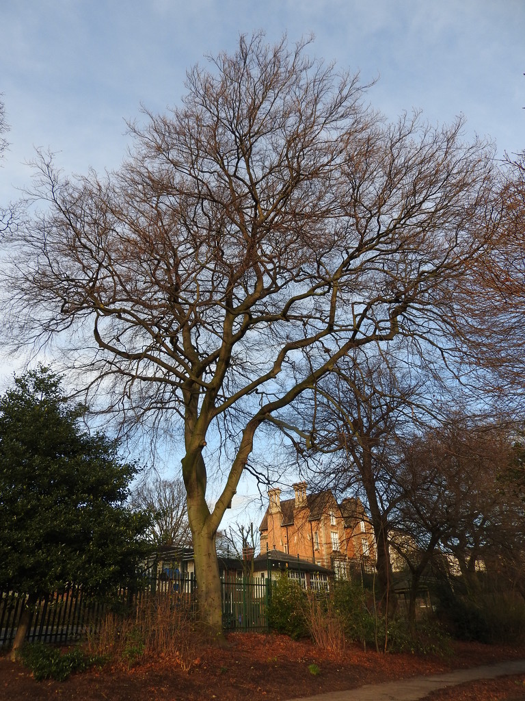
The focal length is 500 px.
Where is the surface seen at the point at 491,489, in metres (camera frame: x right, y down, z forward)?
(7.11, 4.33, 15.47)

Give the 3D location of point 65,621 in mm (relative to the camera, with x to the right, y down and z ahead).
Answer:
(-3943, 5437, 9977)

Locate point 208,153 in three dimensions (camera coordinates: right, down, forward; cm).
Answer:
(-131, -474, 1195)

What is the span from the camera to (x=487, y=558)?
20016 millimetres

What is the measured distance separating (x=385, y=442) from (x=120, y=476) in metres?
5.77

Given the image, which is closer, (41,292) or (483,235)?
(483,235)

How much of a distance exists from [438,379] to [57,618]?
30.1 feet

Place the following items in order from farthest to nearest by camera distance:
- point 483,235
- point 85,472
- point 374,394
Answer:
point 374,394, point 85,472, point 483,235

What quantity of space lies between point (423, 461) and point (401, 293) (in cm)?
462

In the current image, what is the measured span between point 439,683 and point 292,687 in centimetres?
394

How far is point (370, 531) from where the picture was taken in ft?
59.4

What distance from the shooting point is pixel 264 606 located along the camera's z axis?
1445 centimetres

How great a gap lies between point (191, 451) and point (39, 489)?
143 inches

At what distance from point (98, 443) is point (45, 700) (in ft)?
17.7

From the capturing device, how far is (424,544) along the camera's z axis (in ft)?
52.6

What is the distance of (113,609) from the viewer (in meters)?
10.1

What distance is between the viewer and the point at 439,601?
21391mm

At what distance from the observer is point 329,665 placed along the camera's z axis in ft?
34.1

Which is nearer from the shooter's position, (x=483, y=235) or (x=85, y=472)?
(x=483, y=235)

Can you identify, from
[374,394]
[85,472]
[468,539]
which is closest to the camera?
[85,472]

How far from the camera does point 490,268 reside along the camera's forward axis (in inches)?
259

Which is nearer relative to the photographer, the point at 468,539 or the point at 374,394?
the point at 374,394

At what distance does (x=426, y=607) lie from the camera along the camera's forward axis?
2328cm
